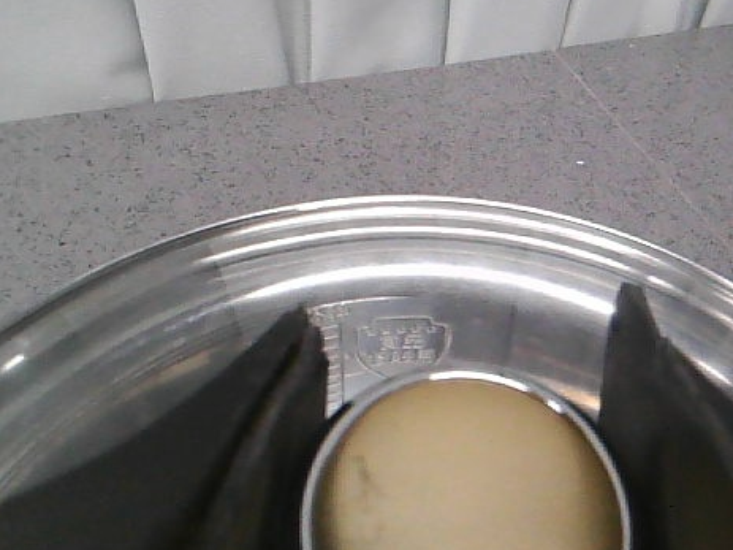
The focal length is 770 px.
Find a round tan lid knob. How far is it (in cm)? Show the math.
Pixel: (466, 509)
Edges: (304, 494), (624, 494)
Size in pixels = 624 − 304 = 320 px
Physical size ≈ 4.0 cm
Depth = focal length × physical size ÷ size in pixels = 770 × 4.0 ÷ 320 = 9.6 cm
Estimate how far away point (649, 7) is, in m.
0.60
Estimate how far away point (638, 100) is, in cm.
53.7
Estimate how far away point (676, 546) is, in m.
0.09
